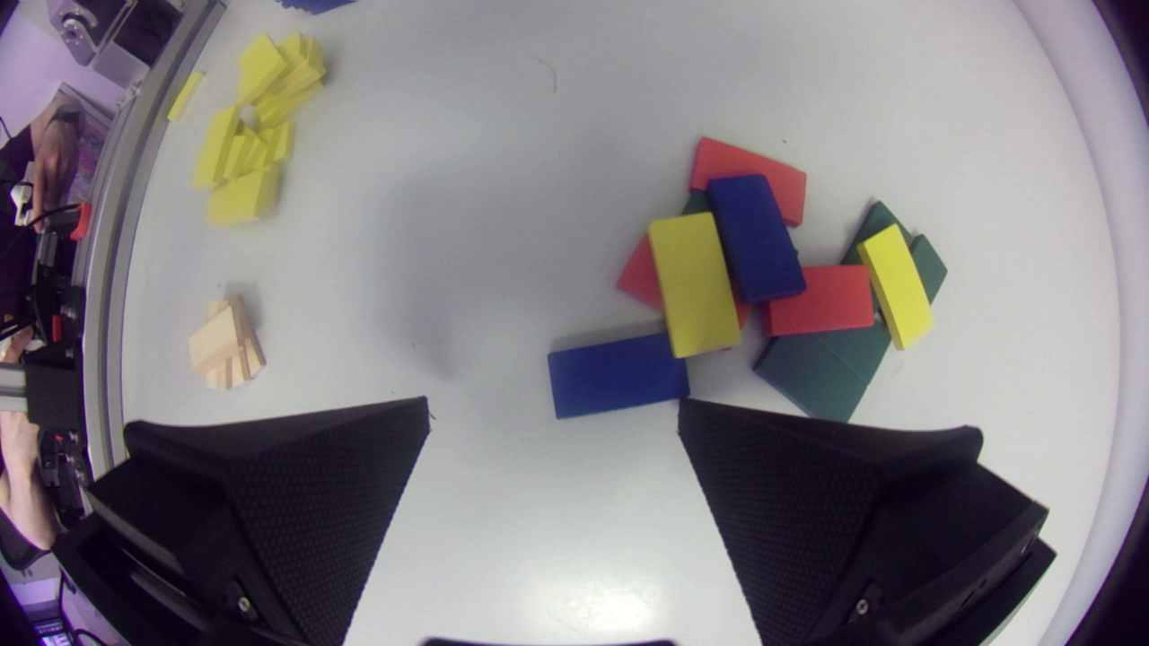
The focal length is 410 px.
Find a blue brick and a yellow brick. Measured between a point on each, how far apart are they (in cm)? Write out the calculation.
Blue brick: at (618, 371), depth: about 12.3 cm
Yellow brick: at (693, 283), depth: about 11.8 cm
Gap across the image: about 3.4 cm
Depth gap = 12.3 - 11.8 = 0.5 cm
Distance = sqrt(gap across the image^2 + depth gap^2) = sqrt(3.4^2 + 0.5^2) = 3.4 cm
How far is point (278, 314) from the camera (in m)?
0.147
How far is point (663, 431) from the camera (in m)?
0.124
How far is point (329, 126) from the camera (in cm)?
15.6
